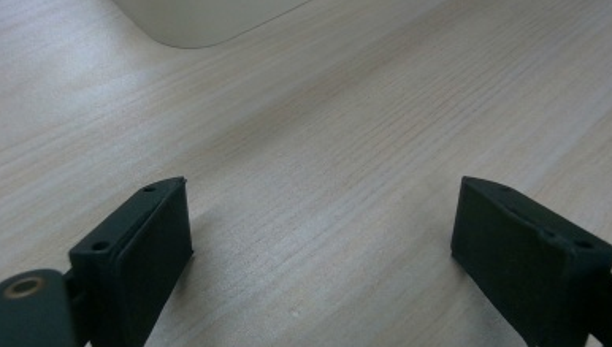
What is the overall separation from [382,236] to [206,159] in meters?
0.065

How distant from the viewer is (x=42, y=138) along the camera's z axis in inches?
4.77

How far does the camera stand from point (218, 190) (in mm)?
114

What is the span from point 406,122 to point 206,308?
0.094 metres

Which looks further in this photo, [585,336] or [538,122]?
[538,122]

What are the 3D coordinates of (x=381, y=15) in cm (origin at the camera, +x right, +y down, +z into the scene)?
(3.5, -7.3, 16.0)

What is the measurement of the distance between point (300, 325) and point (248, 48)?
111 millimetres

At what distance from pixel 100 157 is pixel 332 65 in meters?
0.095

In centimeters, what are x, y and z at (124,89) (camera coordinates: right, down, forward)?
(-7.2, -3.3, 13.3)

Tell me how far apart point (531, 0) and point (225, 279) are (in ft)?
0.617

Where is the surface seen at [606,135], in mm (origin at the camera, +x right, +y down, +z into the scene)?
(112, -14, 131)

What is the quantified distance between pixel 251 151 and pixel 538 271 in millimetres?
89

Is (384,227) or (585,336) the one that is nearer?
(585,336)

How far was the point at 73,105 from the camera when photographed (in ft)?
0.422

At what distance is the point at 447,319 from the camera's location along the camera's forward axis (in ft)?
0.322

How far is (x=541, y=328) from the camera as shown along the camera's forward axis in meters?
0.065

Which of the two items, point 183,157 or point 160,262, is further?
point 183,157

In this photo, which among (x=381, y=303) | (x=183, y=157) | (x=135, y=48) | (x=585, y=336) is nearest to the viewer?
(x=585, y=336)

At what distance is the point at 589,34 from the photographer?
0.158 m

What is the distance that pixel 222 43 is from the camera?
0.481 feet

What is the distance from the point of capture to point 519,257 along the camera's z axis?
0.229ft

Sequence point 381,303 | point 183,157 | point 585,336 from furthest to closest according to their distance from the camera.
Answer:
point 183,157 → point 381,303 → point 585,336

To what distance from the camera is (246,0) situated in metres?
0.138
